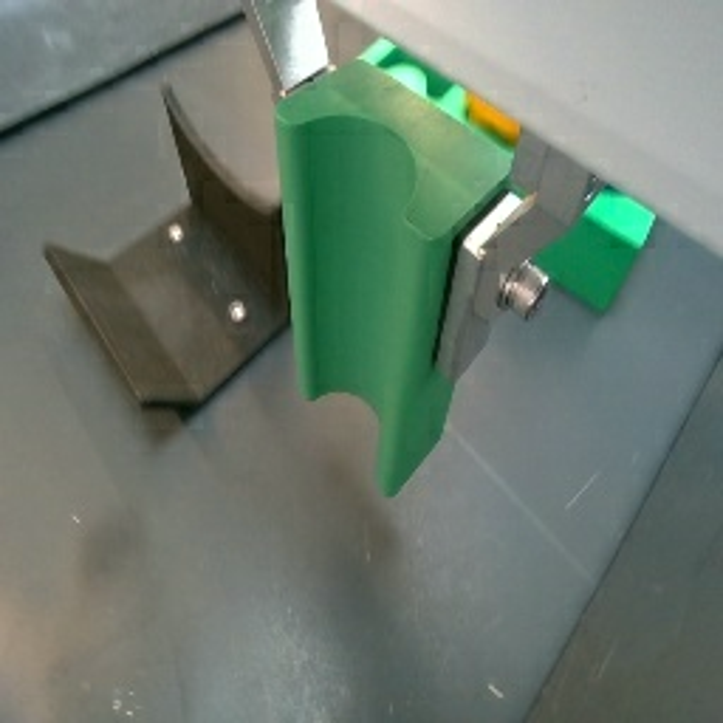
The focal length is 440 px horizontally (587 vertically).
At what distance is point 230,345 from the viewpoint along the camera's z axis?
0.28 meters

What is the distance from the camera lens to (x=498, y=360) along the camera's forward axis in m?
0.29

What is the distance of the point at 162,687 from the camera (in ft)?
0.67

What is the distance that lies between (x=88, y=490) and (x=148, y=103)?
0.29 metres

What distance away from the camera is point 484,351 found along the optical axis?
28.9 cm

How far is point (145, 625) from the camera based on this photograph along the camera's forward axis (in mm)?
215

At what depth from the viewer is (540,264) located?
31.4 centimetres

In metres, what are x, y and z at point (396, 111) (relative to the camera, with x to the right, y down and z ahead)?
(0.013, -0.058, 0.134)

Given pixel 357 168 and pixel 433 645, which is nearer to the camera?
pixel 357 168

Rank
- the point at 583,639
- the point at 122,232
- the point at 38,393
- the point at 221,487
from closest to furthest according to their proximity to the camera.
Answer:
the point at 583,639
the point at 221,487
the point at 38,393
the point at 122,232

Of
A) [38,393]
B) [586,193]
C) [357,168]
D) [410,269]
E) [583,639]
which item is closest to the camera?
[586,193]

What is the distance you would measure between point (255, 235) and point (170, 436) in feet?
0.34

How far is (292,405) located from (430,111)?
0.548ft

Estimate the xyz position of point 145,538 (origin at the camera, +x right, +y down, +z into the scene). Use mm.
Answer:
(-110, 69, 233)

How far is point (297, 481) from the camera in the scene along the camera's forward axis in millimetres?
249

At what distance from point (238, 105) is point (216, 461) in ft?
0.89

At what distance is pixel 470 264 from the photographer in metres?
0.11

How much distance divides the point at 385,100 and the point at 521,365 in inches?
7.41

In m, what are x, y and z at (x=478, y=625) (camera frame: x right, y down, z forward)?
(0.062, 0.097, 0.217)

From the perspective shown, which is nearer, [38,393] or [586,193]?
[586,193]

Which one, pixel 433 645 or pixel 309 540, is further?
pixel 309 540

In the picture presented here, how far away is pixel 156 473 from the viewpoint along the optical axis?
24.9 cm

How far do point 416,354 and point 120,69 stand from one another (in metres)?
0.42
